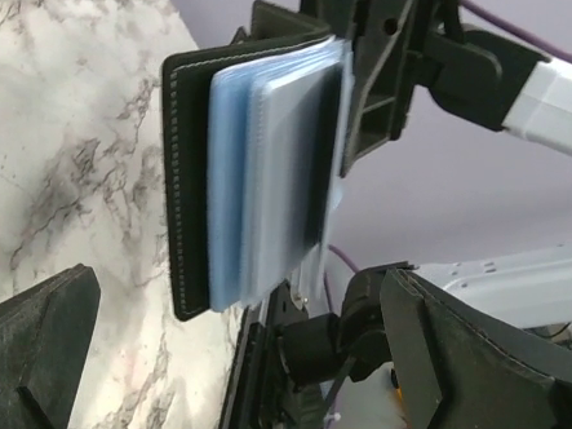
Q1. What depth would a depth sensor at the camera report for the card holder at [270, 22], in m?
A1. 0.238 metres.

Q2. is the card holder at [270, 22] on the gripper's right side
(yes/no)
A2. Yes.

